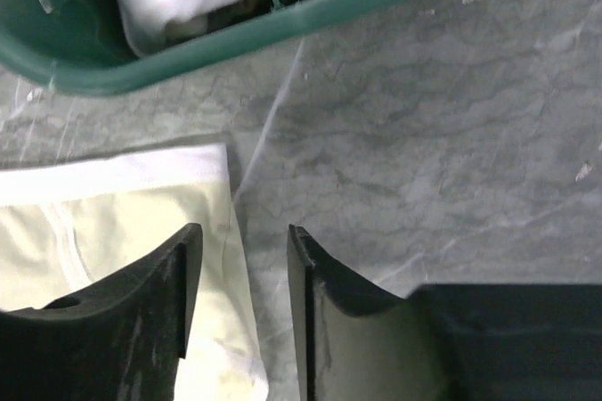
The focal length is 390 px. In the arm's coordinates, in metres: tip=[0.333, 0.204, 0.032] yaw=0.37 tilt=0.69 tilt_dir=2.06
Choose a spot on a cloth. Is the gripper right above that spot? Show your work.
Cloth: pixel (23, 233)
Spot straight below the gripper: (251, 219)
Gap right in the image ≈ -0.106 m
Gap up in the image ≈ -0.009 m
Image right, in the arm's axes = (cos(yaw), sin(yaw)) = (cos(0.37), sin(0.37)) = (0.932, 0.362)
Image up, in the arm's axes = (-sin(yaw), cos(yaw)) = (-0.362, 0.932)
Move = gap right × image right + gap up × image up = -0.106 × (0.932, 0.362) + (-0.009) × (-0.362, 0.932) = (-0.096, -0.047) m
Goal = tip + move = (0.333, 0.204) + (-0.096, -0.047) = (0.237, 0.157) m
Distance to move = √((-0.096)² + (-0.047)²) = 0.107 m
Lined up (within 0.02 m)? 0.107 ≥ 0.02, so no
